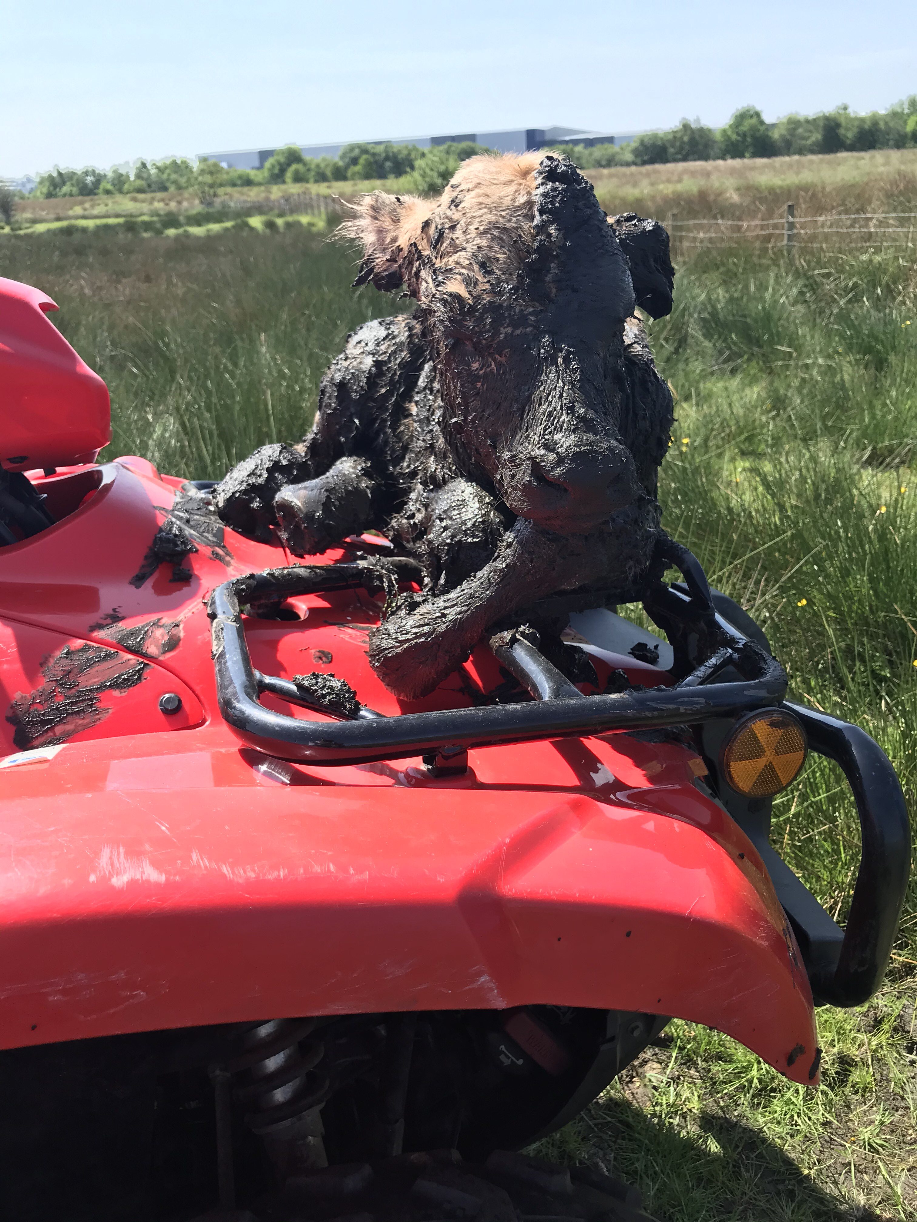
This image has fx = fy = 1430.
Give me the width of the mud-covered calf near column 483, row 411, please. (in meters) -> 0.36
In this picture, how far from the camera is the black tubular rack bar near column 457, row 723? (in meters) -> 1.37
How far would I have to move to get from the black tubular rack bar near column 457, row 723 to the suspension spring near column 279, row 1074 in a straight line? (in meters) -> 0.38
